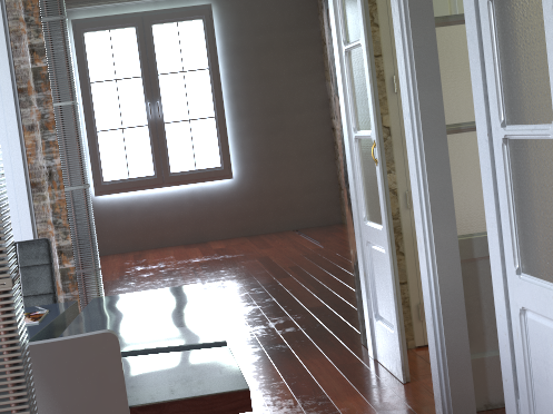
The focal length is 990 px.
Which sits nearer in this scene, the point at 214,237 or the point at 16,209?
the point at 16,209

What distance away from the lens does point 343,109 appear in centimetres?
505

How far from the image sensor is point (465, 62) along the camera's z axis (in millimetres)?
4005

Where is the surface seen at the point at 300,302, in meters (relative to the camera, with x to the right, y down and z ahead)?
(0.17, 0.67, 6.94)

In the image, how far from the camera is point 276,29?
11.3 m

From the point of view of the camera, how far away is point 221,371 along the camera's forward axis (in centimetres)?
256

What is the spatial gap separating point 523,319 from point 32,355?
5.57 ft

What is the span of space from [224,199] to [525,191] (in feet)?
27.9

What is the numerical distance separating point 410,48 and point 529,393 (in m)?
1.44

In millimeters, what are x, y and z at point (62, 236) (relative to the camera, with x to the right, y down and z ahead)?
(-1014, 140, 4626)

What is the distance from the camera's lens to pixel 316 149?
11.5 m

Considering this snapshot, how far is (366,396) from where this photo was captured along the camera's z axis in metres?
4.48

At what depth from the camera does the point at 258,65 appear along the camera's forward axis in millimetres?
11288

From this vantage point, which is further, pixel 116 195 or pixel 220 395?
pixel 116 195

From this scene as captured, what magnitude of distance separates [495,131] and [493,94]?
0.38ft

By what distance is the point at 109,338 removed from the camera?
1.93 m

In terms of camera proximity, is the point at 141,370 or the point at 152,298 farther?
the point at 152,298

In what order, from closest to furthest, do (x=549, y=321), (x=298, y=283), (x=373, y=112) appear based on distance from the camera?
(x=549, y=321)
(x=373, y=112)
(x=298, y=283)

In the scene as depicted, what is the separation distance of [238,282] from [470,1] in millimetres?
5273

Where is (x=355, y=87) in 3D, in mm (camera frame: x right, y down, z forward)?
(384, -585, 4841)

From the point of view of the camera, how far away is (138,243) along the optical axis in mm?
11217

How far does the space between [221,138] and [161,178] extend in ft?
2.68

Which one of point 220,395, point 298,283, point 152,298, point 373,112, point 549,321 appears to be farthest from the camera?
point 298,283
